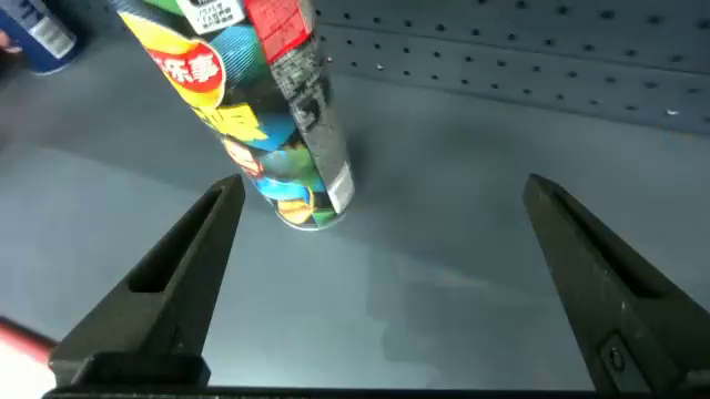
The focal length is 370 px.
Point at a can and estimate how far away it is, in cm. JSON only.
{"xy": [235, 53], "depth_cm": 13.2}
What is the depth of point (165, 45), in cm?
12.5
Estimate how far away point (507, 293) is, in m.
0.244
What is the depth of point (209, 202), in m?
0.109
